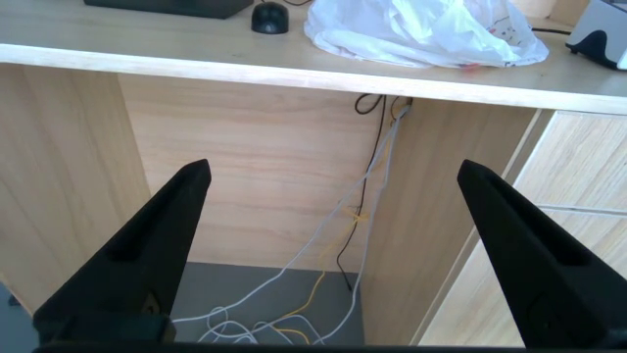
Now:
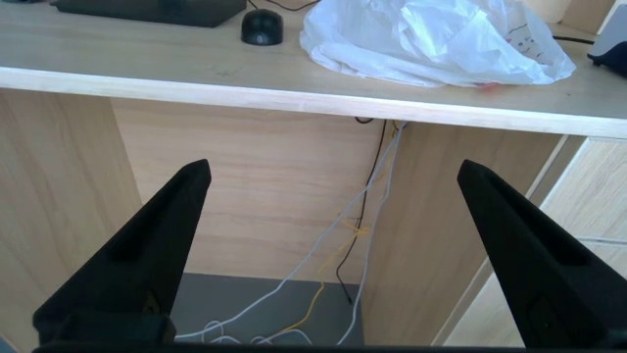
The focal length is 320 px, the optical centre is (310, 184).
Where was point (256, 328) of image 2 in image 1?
[259, 314]
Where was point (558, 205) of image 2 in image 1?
[534, 175]
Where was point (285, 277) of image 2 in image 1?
[285, 266]
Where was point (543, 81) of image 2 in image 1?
[512, 59]
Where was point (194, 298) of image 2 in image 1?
[199, 285]
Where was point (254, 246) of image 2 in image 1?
[257, 235]
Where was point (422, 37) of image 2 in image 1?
[410, 21]
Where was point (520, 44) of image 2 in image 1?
[503, 33]
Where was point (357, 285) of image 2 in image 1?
[356, 273]
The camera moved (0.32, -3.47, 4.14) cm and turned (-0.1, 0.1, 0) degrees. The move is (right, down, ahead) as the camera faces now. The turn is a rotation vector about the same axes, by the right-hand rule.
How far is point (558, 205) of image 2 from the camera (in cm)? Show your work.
In image 1: (534, 175)
Lens distortion: small
Without the rotation = (534, 175) rotated by (0.1, -0.1, 0) degrees = (533, 174)
Disparity in y = 174 - 205 = -31 px
Pixels from centre = 174 - 184 = -10 px
Depth = (focal length * move down - pixels from centre * move ahead) / disparity = (320 * (-3.47) - (-10) * 4.14) / (-31) = (-1110.4 - (-41.4)) / (-31) = -1069 / (-31) = 34.5 cm
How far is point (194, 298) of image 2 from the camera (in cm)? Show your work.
In image 1: (199, 285)
Lens distortion: small
Without the rotation = (199, 285) rotated by (0.1, -0.1, 0) degrees = (198, 284)
Disparity in y = 284 - 298 = -14 px
Pixels from centre = 284 - 184 = 100 px
Depth = (focal length * move down - pixels from centre * move ahead) / disparity = (320 * (-3.47) - 100 * 4.14) / (-14) = (-1110.4 - 414) / (-14) = -1524.4 / (-14) = 108.9 cm
